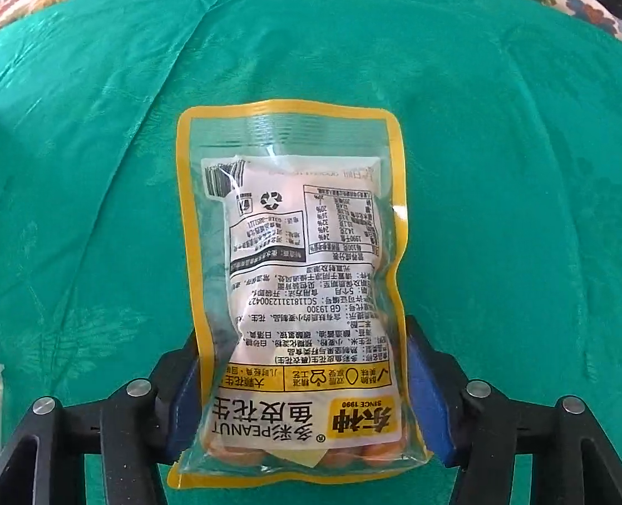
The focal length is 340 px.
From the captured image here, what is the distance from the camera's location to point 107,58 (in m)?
0.203

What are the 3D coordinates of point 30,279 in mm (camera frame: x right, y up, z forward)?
(-147, -17, 136)

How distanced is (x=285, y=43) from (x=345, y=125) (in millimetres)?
112

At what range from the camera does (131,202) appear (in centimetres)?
15.2

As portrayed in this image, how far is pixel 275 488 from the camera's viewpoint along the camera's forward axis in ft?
0.352

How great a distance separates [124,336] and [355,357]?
0.317 ft

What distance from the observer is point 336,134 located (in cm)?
13.2

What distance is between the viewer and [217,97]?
0.584 ft

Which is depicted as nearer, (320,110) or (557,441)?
(557,441)

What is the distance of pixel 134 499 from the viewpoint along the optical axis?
42 millimetres

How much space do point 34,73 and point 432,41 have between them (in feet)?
1.133

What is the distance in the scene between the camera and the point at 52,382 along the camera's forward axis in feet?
0.386

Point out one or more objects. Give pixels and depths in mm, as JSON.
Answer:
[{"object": "yellow-edged peanut bag", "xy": [299, 275], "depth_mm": 106}]

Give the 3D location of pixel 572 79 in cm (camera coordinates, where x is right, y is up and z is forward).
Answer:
(21.9, 13.8, 19.5)

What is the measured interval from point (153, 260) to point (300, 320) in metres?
0.079

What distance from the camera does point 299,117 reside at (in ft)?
0.442

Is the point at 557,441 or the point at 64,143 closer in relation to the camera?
the point at 557,441

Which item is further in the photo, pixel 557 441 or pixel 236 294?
pixel 236 294
